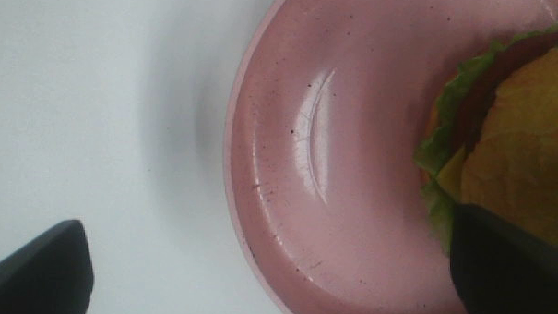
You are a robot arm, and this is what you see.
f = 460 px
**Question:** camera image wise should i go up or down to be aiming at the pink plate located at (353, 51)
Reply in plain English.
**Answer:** It's up.

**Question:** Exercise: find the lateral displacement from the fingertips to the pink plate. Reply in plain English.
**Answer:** Approximately 39 mm right.

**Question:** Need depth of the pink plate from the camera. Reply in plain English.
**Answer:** Looks like 214 mm.

